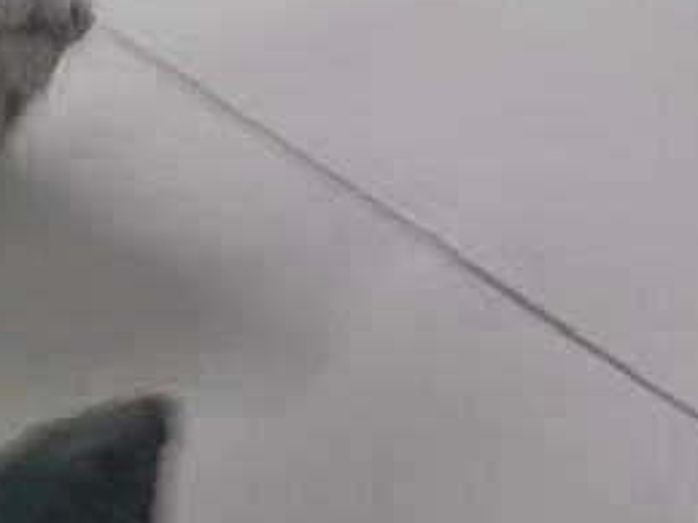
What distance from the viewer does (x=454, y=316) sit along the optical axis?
0.226 meters

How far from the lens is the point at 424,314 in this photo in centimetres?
22.5

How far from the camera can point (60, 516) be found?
2.74 inches

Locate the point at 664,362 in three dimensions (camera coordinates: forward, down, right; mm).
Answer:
(226, 22, 68)

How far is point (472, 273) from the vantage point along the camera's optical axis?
0.240 m

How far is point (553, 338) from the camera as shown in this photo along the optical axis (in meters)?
0.227

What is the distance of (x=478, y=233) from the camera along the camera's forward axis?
251 millimetres

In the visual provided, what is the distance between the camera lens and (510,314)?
0.230m

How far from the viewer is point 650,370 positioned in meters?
0.223

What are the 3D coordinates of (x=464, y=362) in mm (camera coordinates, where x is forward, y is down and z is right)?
(215, 21, 24)

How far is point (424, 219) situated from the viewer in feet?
0.825
